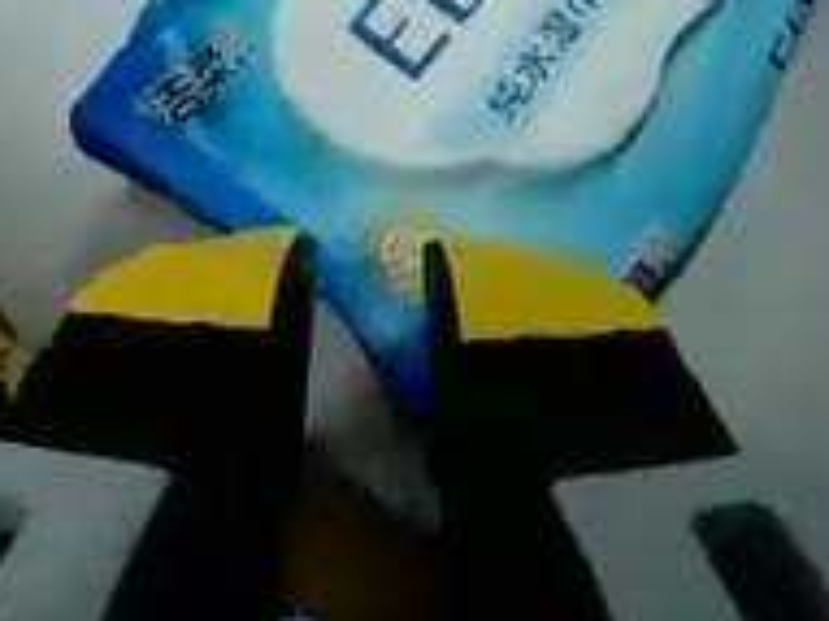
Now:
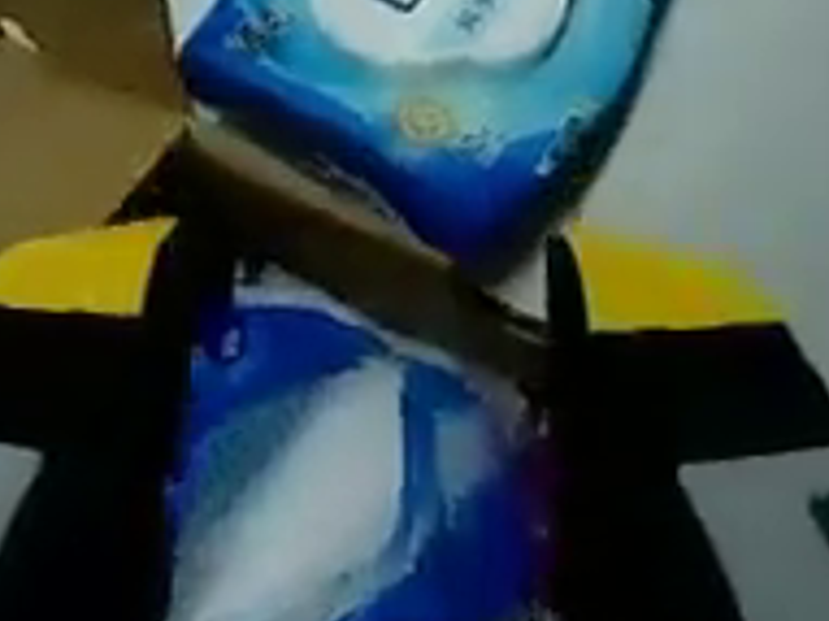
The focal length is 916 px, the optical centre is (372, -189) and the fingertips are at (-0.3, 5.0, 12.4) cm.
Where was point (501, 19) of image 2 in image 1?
[557, 98]
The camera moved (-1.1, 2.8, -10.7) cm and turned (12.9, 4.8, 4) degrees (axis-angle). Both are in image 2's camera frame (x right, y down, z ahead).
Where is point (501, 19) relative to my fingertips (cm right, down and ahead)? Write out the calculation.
Match in image 1: (557, 98)
Lens distortion: large, but it mostly cancels out here
Without the rotation = (557, 98) rotated by (-12.9, -4.8, -4) degrees = (521, 327)
Disparity in y = 327 − 19 = 308 px
Pixels from centre = 327 − (-189) = 516 px
Depth = (focal length × move down − pixels from centre × move ahead) ÷ disparity = (916 × 2.8 − 516 × (-10.7)) ÷ 308 = (2564.8 − (-5521.2)) ÷ 308 = 8086 ÷ 308 = 26.3 cm
Right of the camera ≈ 3.8 cm
Down from the camera ≈ 6.1 cm
From the fingertips = (right, down, depth) − fingertips = (3.8, 6.1, 26.3) − (-0.3, 5.0, 12.4) = (4.1, 1.1, 13.9) cm
Between the fingers? no
